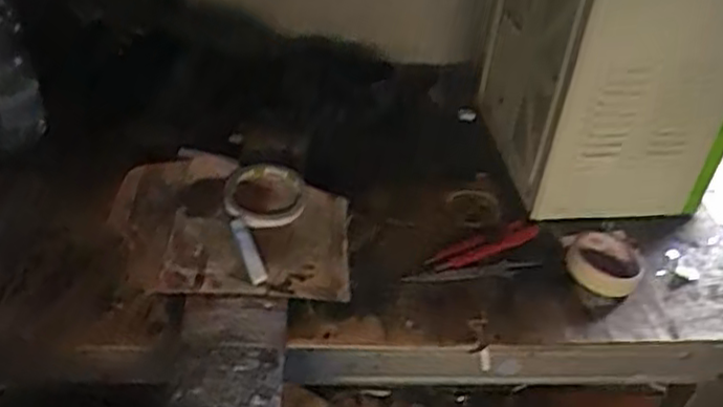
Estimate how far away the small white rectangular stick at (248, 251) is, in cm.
68.7
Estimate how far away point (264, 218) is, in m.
0.735
